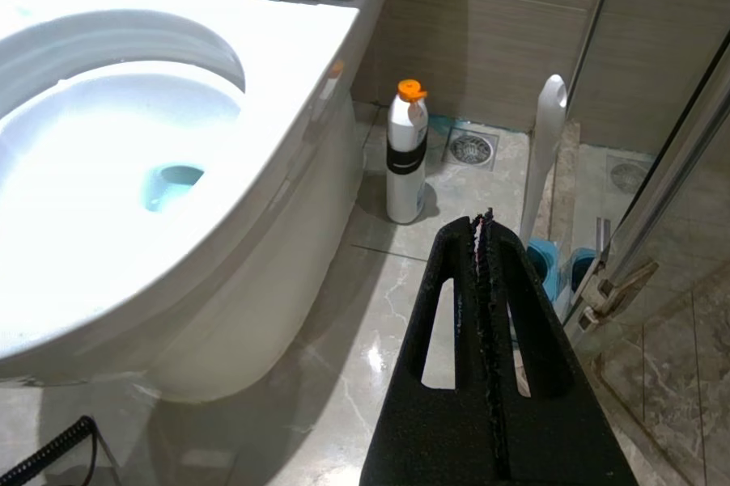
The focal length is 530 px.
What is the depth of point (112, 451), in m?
0.702
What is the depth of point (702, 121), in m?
0.322
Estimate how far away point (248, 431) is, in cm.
72.2
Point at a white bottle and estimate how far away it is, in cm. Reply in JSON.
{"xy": [408, 111], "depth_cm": 73.0}
